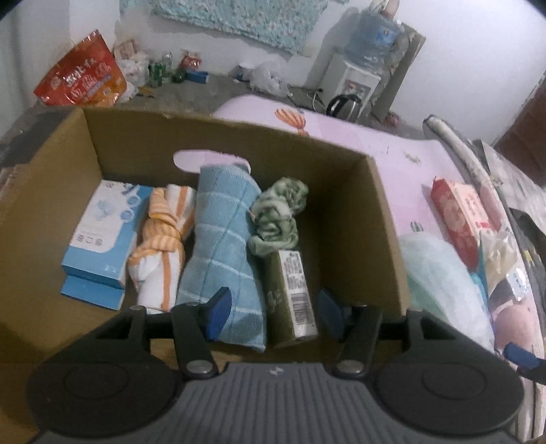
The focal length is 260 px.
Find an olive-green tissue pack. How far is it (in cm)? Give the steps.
Position in the image: (292, 296)
Edges: (275, 252), (295, 343)
Span in pixels = sqrt((295 - 275)^2 + (343 - 252)^2) = 93 px
Actual span: about 7.5 cm
Distance = focal length * actual span / span in pixels = 260 * 7.5 / 93 = 21.0 cm
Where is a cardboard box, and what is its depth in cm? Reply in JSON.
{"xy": [382, 219], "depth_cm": 17.8}
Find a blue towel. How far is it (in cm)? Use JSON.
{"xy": [222, 246], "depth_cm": 20.2}
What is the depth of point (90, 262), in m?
0.187
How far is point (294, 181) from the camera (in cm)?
24.5
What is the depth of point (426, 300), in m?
0.174
